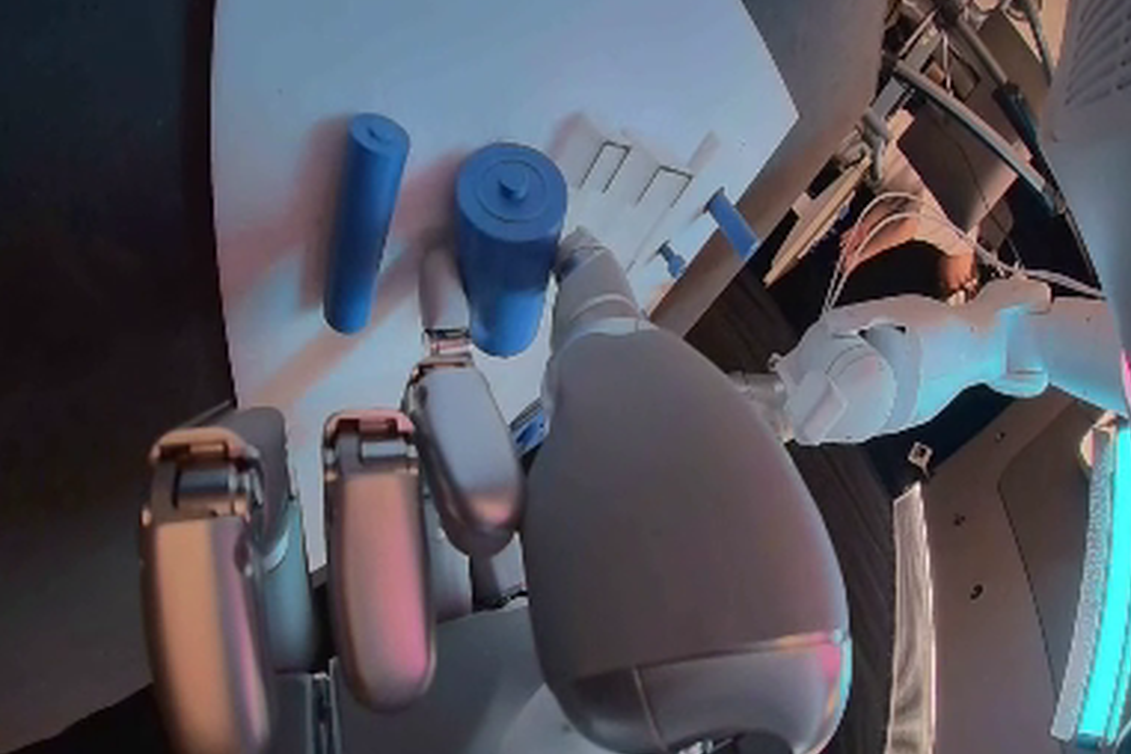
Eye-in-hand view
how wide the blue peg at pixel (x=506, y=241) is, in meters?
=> It's about 0.029 m across.
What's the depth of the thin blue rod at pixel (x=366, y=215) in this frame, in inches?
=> The camera is 3.4 in from the thin blue rod at pixel (x=366, y=215).
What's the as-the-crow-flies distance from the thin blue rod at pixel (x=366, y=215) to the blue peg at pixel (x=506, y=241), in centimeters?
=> Approximately 3.7 cm.
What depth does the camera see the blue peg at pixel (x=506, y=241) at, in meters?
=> Close to 0.105 m.
